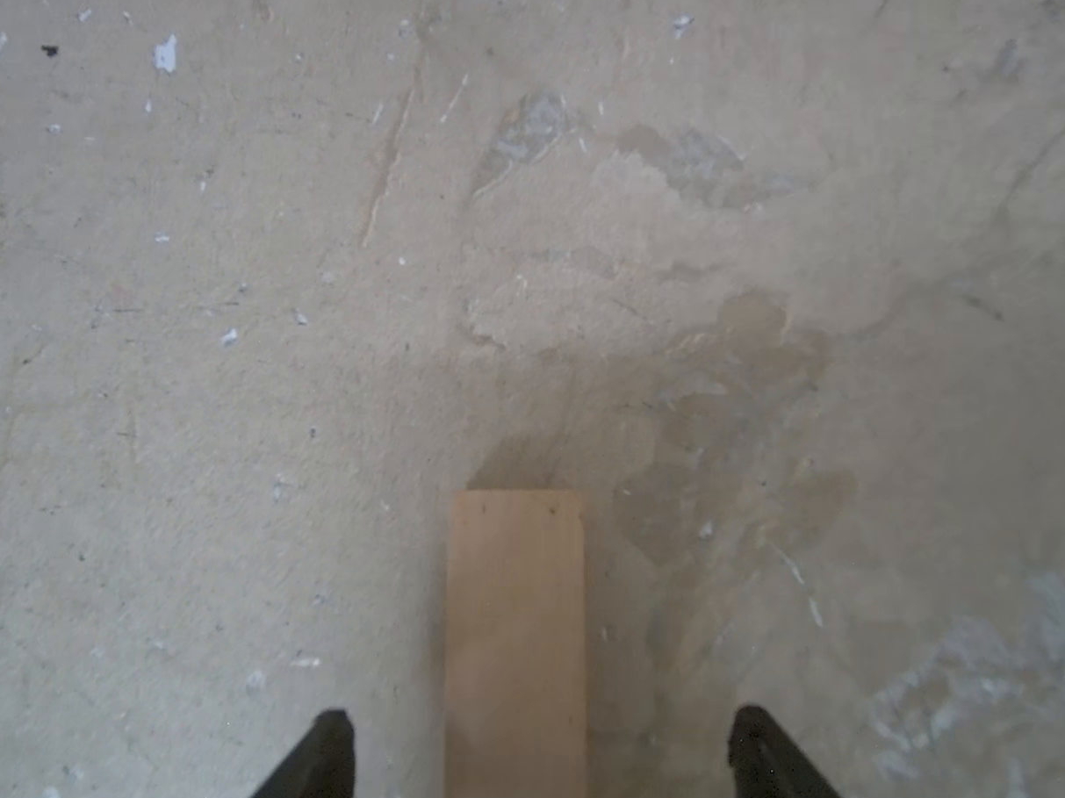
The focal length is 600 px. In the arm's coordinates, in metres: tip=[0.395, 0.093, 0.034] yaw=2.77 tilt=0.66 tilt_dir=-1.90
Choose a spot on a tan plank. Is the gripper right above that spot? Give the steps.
Tan plank: pixel (514, 595)
Going straight down, the gripper lands at: (534, 727)
Offset right in the picture ≈ -0.003 m
Offset up in the picture ≈ 0.021 m
Picture right, in the arm's axes = (cos(yaw), sin(yaw)) = (cos(2.77), sin(2.77)) = (-0.932, 0.363)
Picture up, in the arm's axes = (-sin(yaw), cos(yaw)) = (-0.363, -0.932)
Move = offset right × picture right + offset up × picture up = -0.003 × (-0.932, 0.363) + 0.021 × (-0.363, -0.932) = (-0.005, -0.021) m
Goal = tip + move = (0.395, 0.093) + (-0.005, -0.021) = (0.390, 0.072) m
Length of the move = √((-0.005)² + (-0.021)²) = 0.022 m
Lined up (within 0.02 m)? 0.022 ≥ 0.02, so no
